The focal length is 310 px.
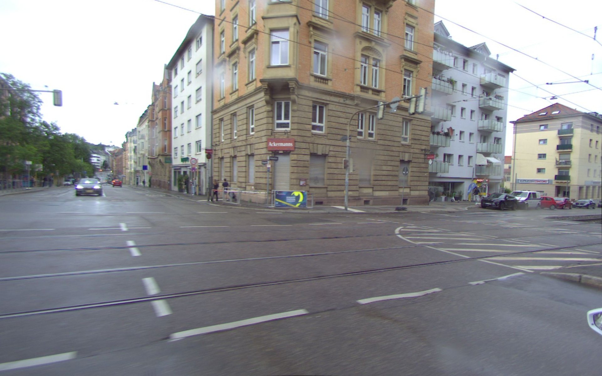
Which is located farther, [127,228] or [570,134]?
[570,134]

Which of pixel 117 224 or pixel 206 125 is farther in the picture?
pixel 206 125

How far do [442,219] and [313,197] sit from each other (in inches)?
341

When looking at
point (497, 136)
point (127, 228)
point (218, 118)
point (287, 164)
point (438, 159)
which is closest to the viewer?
point (127, 228)

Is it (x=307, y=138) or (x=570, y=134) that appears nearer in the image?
(x=307, y=138)

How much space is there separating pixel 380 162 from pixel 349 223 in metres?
14.2

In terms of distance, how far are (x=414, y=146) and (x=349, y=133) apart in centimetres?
751

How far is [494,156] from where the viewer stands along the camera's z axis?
4004 centimetres

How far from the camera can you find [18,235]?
664 centimetres

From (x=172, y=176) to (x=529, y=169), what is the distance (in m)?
67.3

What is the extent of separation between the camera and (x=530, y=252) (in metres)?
7.41

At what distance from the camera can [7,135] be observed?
35860 mm

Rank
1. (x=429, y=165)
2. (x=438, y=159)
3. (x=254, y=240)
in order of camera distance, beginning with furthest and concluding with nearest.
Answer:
(x=438, y=159) > (x=429, y=165) > (x=254, y=240)

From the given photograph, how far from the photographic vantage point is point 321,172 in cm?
2139

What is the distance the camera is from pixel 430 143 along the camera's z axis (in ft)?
109

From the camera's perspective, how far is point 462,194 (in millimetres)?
38271

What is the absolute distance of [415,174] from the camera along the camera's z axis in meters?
26.8

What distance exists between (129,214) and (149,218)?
1279mm

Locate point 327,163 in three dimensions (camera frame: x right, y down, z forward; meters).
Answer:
(1.65, -1.78, 21.32)

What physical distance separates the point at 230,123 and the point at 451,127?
25.5 metres

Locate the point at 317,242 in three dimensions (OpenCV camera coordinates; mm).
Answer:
(349, 1221, 7512)

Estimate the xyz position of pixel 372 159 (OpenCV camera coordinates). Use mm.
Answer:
(5373, -2315, 23824)

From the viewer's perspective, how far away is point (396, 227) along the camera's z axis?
10779 mm
